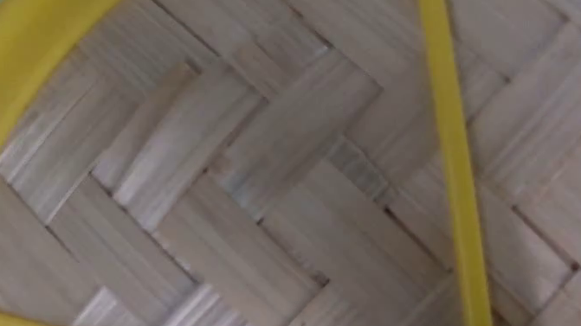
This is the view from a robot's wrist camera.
- Checking: how far is the lid at [243, 194] from my camera right now?
Options: 0.221 m | 0.154 m
- 0.154 m
- What is the distance between the camera and pixel [3, 184]?
Options: 0.289 m | 0.523 m | 0.948 m | 0.160 m
- 0.160 m
- What distance separates pixel [206, 205] from the camera?
Options: 0.072 m | 0.330 m | 0.154 m | 0.034 m
- 0.154 m
- Estimate depth: pixel [351, 34].
Options: 0.478 m | 0.274 m | 0.832 m | 0.158 m
- 0.158 m
